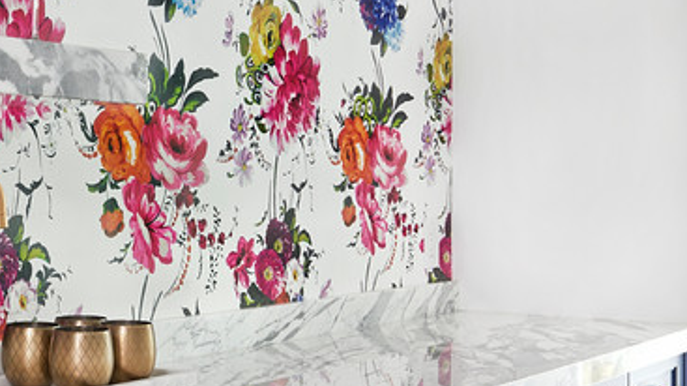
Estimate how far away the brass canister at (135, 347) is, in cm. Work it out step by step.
Opposite edges: (132, 319), (132, 381)
Physical size ~ 9.7 cm
Apparent size = 381 - 319 = 62 px
Focal length ~ 1420 px
Depth = focal length * physical size / apparent size = 1420 * 9.7 / 62 = 222.2 cm
